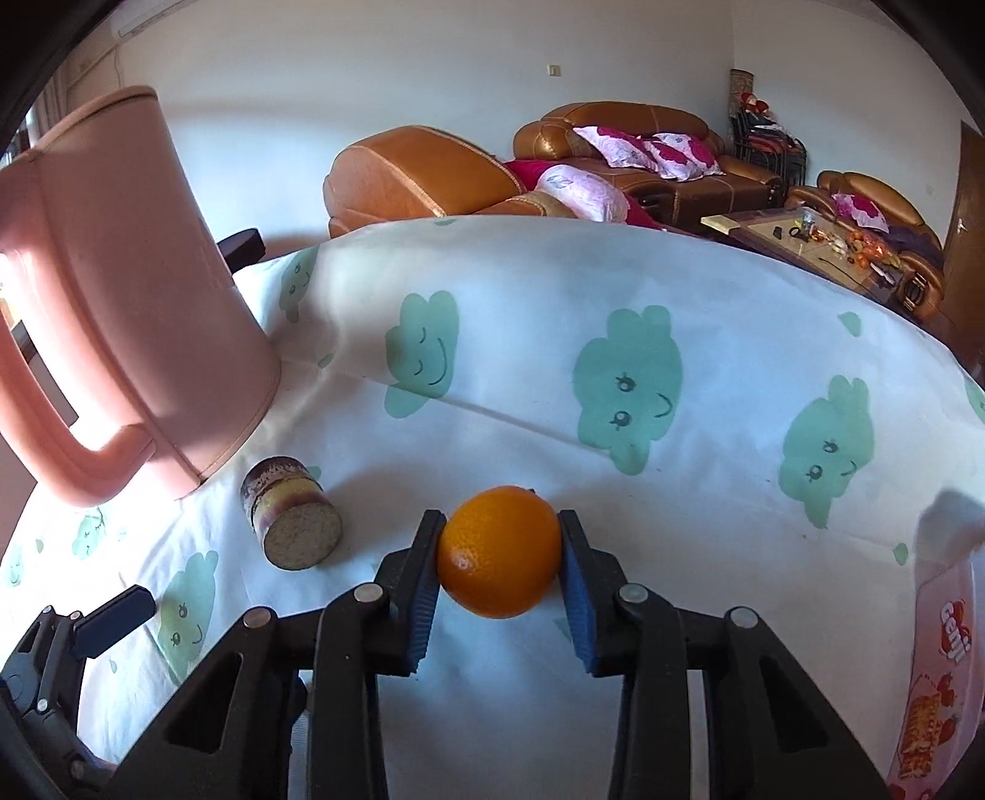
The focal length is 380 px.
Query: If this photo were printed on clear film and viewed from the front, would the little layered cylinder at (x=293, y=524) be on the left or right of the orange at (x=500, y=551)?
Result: left
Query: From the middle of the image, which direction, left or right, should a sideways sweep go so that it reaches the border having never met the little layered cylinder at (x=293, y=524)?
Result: right
